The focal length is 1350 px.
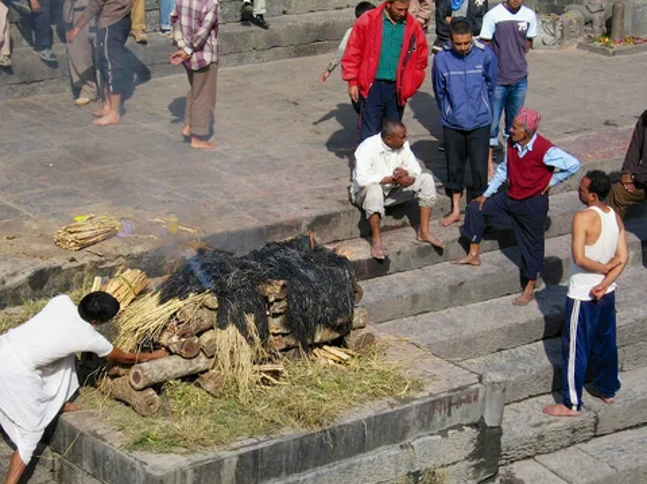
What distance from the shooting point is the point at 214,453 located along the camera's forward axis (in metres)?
7.10

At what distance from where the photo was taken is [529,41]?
11.5 m

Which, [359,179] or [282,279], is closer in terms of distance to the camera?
[282,279]

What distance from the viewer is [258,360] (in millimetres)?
7800

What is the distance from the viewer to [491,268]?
394 inches

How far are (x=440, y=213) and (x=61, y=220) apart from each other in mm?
2920

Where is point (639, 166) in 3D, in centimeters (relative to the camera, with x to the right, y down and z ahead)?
(239, -57, 1027)

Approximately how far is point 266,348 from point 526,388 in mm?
2269

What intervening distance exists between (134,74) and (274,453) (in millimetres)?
6876

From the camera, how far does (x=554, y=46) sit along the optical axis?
624 inches

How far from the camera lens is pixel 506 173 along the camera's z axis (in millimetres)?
9707

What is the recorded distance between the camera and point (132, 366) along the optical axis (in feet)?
24.6

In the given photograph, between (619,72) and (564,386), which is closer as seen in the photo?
(564,386)

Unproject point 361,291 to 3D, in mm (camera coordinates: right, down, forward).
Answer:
(240, 311, 8466)

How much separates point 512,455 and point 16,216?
3770 mm

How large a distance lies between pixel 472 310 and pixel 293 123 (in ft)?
10.9

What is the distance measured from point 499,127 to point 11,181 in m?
4.30

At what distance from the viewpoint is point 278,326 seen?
7955 millimetres

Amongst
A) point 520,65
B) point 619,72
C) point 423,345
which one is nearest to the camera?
point 423,345

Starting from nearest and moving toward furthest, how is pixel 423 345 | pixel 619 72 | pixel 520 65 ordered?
pixel 423 345 < pixel 520 65 < pixel 619 72

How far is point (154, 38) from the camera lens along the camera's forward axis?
13.6 metres

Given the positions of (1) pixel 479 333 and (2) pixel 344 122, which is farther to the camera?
(2) pixel 344 122

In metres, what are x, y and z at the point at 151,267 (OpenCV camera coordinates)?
(-1.12, 0.17, 8.83)
